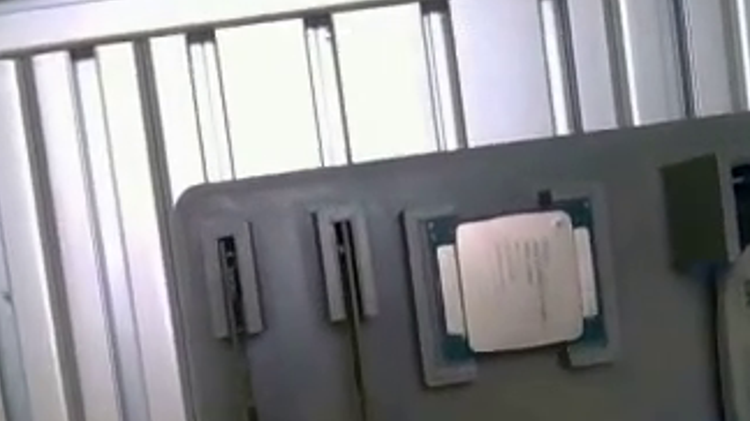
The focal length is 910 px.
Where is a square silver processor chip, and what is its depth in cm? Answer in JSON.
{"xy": [519, 257], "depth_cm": 28.9}
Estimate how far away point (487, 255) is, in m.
0.289
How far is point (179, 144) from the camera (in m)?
0.307
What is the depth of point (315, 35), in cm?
30.8
